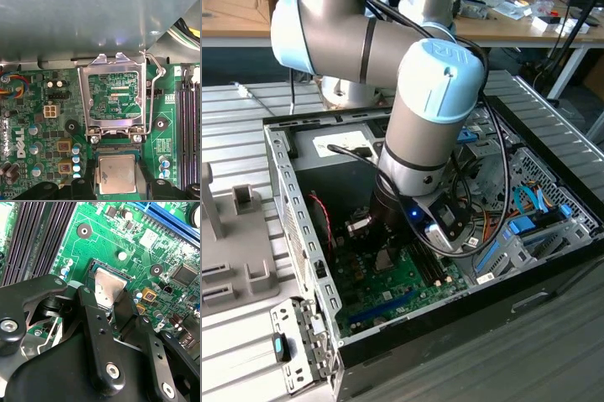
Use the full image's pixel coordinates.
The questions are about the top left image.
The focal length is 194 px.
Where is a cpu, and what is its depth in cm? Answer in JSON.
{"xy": [117, 174], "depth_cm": 15.7}
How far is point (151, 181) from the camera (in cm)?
11.8
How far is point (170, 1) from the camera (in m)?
0.055
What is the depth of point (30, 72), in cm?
16.3
